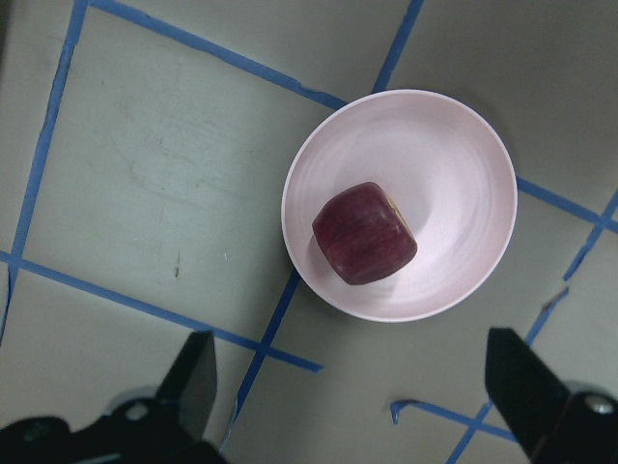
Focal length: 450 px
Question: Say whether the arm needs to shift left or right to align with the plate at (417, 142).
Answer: right

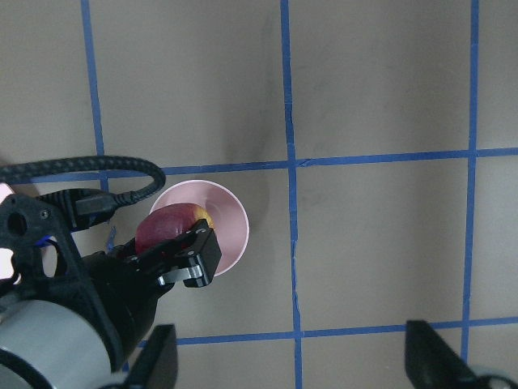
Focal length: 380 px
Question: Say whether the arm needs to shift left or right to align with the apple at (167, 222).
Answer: left

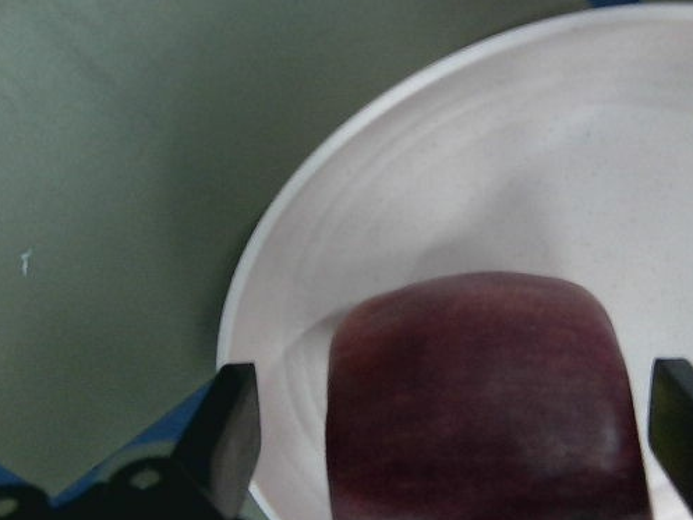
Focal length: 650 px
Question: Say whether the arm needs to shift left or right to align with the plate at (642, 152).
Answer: right

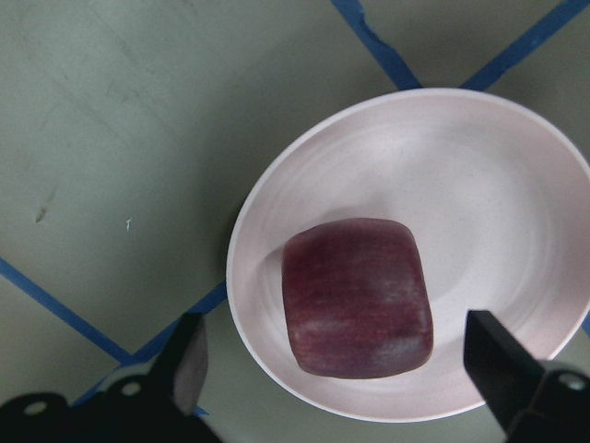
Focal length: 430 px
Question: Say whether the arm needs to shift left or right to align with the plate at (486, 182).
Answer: right

